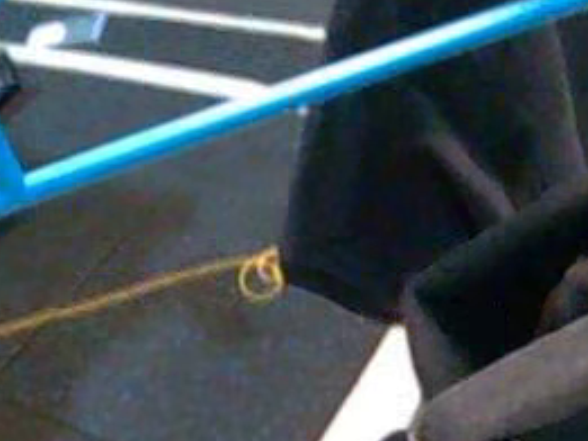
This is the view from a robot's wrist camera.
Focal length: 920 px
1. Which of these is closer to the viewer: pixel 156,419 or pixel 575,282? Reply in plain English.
Comparing pixel 156,419 and pixel 575,282, the smaller distance from the camera belongs to pixel 575,282.
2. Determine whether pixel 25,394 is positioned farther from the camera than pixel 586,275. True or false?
true
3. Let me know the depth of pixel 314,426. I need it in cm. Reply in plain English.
From the look of it, pixel 314,426 is 105.1 cm from the camera.
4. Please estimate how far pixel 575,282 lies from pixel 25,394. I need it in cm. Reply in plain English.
The 3D distance between pixel 575,282 and pixel 25,394 comes to 111.7 cm.
